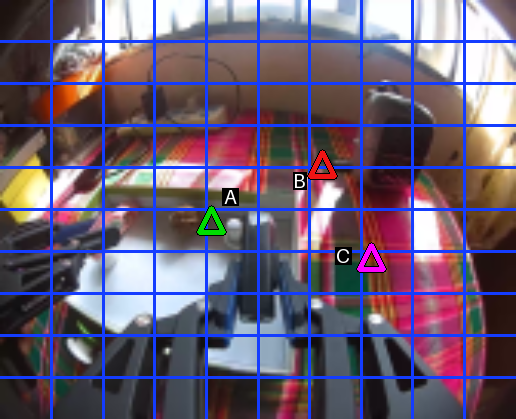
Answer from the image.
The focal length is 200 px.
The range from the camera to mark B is 27.6 cm.
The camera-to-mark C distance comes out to 17.6 cm.
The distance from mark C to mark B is 15.6 cm.
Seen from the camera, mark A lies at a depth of 20.2 cm.
